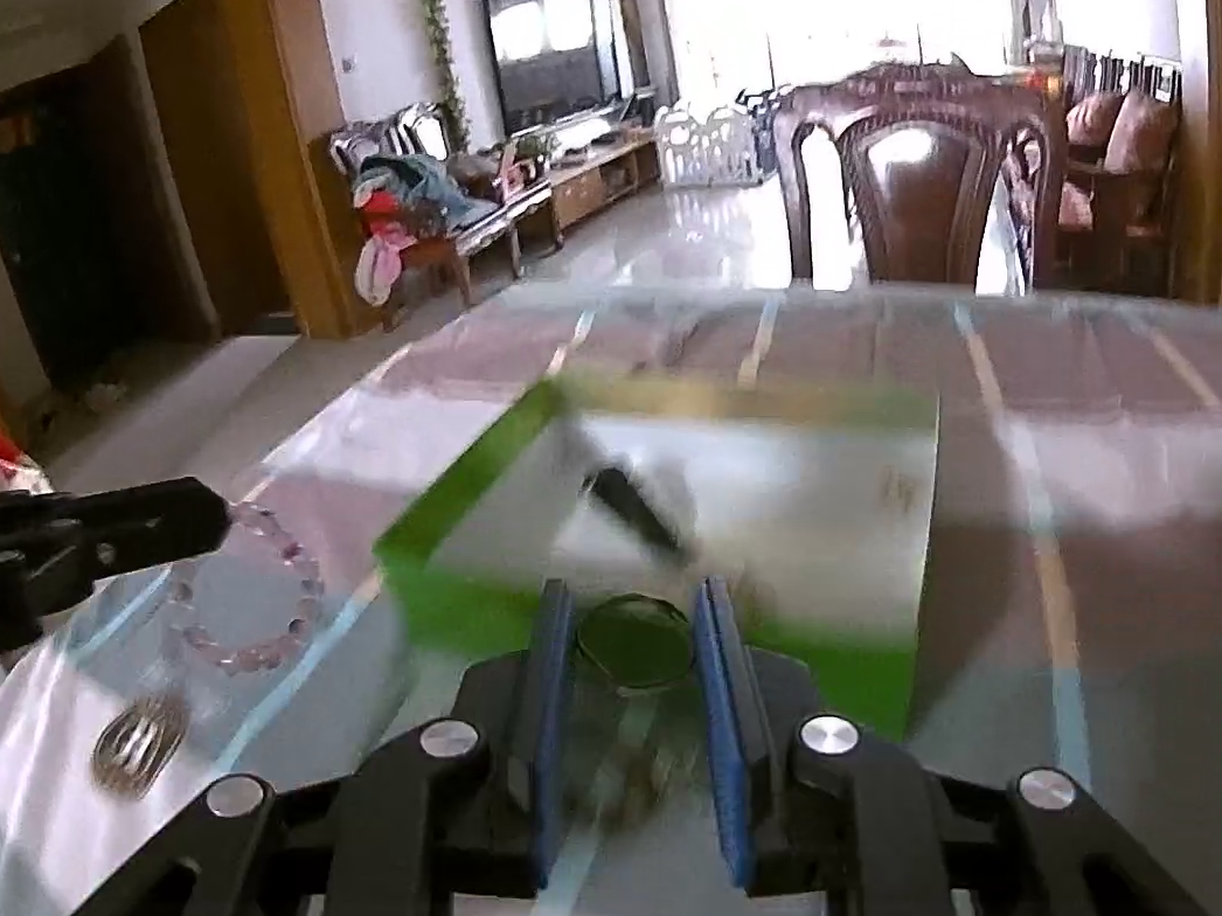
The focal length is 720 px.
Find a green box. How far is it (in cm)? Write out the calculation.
Location: (803, 494)
Edge pixels: (423, 493), (922, 567)
Size in the image = √((922 − 423)² + (567 − 493)²) = 504 px
True size ≈ 29.1 cm
Distance from the camera = focal length × true size / size in the image = 720 × 29.1 / 504 = 41.6 cm
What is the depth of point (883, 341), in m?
0.63
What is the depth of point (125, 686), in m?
0.37
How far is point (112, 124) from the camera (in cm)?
328.3
